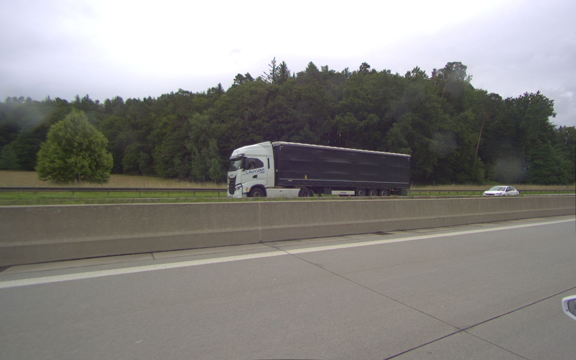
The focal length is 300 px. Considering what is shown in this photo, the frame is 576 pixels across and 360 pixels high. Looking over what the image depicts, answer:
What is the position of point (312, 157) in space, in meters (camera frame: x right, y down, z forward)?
(1.63, -1.75, 21.55)

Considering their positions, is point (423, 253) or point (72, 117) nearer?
point (423, 253)

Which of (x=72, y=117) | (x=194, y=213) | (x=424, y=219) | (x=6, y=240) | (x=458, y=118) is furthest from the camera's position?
(x=458, y=118)

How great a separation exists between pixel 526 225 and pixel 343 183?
13.5 m

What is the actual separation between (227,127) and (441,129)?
2147 inches

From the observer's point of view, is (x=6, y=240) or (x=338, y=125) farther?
(x=338, y=125)

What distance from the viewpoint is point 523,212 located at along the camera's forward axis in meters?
14.4

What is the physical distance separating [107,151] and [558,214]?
3747cm

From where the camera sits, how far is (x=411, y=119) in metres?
69.0

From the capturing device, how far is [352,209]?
29.7 ft

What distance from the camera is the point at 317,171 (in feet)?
73.4

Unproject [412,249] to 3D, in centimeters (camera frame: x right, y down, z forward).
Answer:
(272, 145, 660)

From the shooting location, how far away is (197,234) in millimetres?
6671

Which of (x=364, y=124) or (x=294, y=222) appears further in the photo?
(x=364, y=124)

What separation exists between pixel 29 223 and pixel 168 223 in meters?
2.31

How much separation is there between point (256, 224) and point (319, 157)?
15375mm

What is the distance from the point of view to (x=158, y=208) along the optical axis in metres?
6.35

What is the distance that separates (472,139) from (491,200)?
7414cm

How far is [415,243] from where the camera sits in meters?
7.25

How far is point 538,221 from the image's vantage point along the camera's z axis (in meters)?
12.1

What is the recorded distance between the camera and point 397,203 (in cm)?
1007

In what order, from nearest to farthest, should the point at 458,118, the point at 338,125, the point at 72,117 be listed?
the point at 72,117 → the point at 338,125 → the point at 458,118

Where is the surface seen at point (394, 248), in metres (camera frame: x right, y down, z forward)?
(2.35, 1.44, 6.62)
